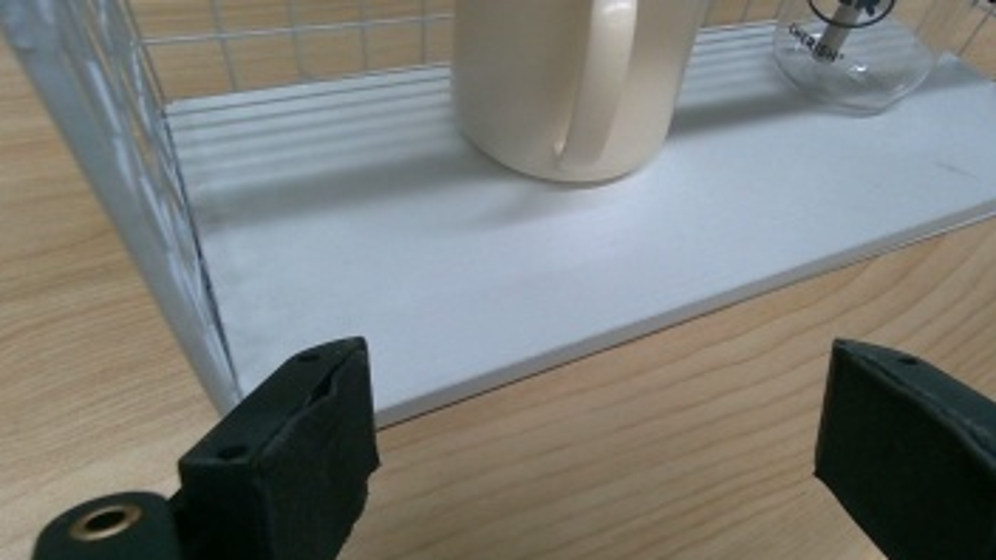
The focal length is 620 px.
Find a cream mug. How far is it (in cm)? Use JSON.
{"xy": [558, 41], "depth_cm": 17.7}
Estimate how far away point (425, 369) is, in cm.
17.1
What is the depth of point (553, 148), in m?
0.207
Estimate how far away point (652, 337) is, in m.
0.210
